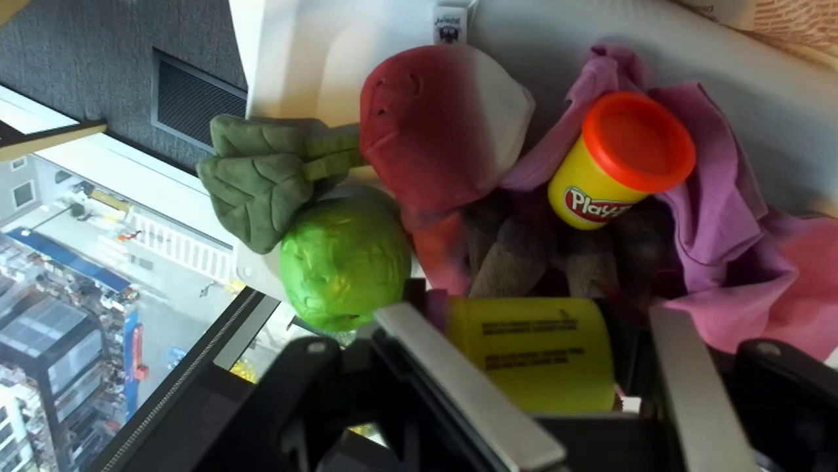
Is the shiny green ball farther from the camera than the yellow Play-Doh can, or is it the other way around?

shiny green ball

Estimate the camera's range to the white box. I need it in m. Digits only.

0.23

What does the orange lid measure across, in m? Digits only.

0.05

